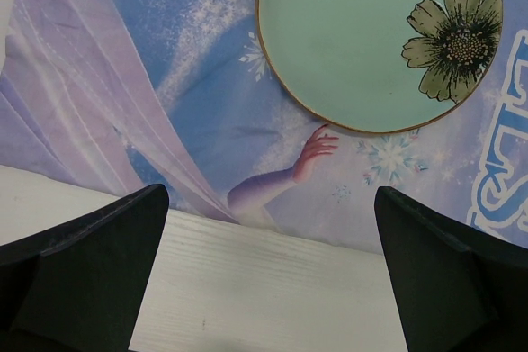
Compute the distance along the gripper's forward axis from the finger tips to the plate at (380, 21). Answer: 7.3 in
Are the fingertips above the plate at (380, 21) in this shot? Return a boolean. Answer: false
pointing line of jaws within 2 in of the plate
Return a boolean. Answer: false
